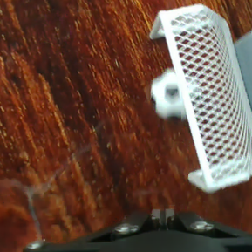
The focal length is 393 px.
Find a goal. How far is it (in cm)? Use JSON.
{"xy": [208, 98], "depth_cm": 24.3}
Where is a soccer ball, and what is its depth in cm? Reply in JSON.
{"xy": [169, 97], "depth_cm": 29.2}
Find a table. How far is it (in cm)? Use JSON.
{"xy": [2, 104], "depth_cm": 27.3}
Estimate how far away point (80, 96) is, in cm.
28.2
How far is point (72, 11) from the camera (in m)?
0.28
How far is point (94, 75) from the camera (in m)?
0.28
